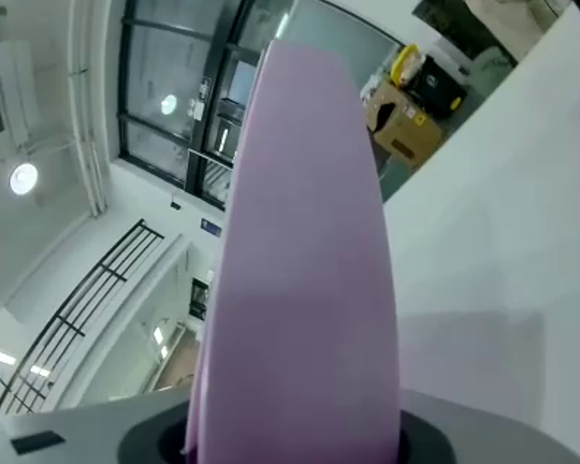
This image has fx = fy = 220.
Q1. Say whether the surface at (209, 196) is located less than 10 m from the camera that shot this. Write 1 for yes and 0 for no.
A1. 1

Q2. Depth reading at the surface at (96, 389)? Use m. Number only.
A2. 2.4

Q3. How far is the surface at (137, 216) from me, looking through this camera? Use m. Number only.
A3. 4.5

Q4. depth of the surface at (444, 125)
Use m. Number only.
A4. 1.8

Q5. How far away does the surface at (135, 334) sit from the point where this was shot? Use m. Number only.
A5. 3.6

Q6. depth from camera for the surface at (149, 174)
Use m. Number only.
A6. 3.9

Q7. What depth does the camera see the surface at (135, 135) at? Use m. Number only.
A7. 3.6

Q8. What is the direct line distance between the surface at (96, 389) and the surface at (209, 196)? Use m. Number only.
A8. 4.1

